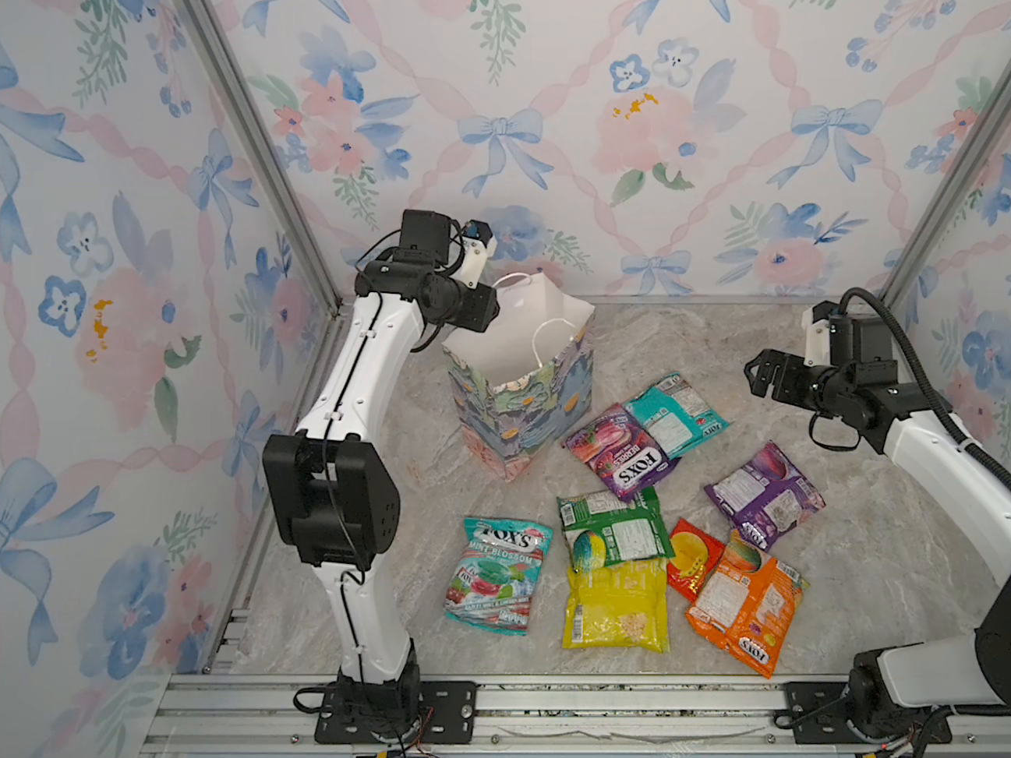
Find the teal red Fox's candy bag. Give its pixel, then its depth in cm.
(500, 568), 84.5 cm
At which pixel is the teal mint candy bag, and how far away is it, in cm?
(675, 413), 102.4 cm
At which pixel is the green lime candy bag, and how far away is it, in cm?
(602, 529), 87.9 cm
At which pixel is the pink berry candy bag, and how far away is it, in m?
(614, 447), 0.977 m
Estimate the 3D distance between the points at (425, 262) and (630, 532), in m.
0.495
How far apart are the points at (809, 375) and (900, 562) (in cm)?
37.1
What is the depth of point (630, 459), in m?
0.971
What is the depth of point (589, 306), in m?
0.858
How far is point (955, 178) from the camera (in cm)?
101.6
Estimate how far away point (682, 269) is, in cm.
122.1
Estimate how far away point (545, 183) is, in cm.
106.5
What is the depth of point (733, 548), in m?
0.874
